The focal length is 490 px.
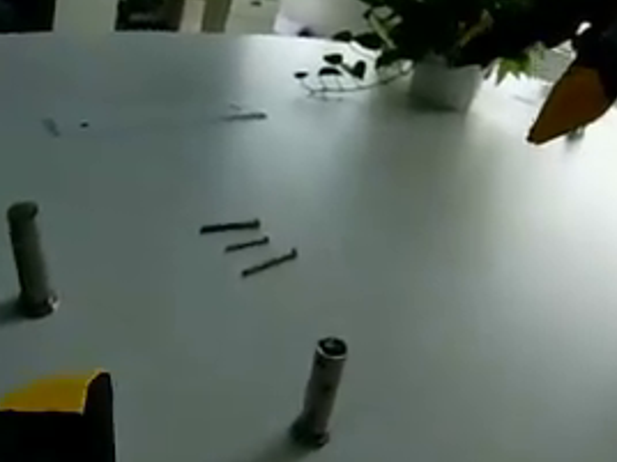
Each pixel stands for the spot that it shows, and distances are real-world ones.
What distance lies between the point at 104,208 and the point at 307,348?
206mm

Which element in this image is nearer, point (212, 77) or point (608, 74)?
point (608, 74)

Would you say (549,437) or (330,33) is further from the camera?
(330,33)

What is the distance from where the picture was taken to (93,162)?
439 millimetres

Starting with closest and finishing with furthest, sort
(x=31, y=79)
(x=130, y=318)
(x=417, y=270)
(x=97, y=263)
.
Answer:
1. (x=130, y=318)
2. (x=97, y=263)
3. (x=417, y=270)
4. (x=31, y=79)

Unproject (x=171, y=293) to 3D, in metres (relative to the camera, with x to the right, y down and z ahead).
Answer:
(-0.089, 0.041, 0.308)

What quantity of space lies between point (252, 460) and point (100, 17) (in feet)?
9.74

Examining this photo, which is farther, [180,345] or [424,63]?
[424,63]

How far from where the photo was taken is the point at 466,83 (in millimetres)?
866

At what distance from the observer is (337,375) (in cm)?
20.5

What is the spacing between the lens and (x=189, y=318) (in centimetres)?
29.2

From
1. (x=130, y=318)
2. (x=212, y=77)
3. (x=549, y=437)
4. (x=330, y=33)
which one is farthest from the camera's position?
(x=330, y=33)

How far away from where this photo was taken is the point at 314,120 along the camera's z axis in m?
0.68

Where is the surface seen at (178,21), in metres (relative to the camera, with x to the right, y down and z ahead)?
(-1.057, -1.581, 3.460)

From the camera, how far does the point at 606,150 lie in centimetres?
92.1

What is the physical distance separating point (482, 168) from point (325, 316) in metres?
0.42

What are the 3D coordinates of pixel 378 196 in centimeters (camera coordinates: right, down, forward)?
(7.2, -3.5, 49.4)

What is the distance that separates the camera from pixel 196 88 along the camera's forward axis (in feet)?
2.34

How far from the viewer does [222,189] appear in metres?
0.45

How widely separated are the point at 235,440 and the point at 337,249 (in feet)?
0.66

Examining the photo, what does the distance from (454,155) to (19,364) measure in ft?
1.96

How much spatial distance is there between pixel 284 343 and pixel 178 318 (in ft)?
0.22

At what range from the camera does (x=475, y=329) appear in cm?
32.7
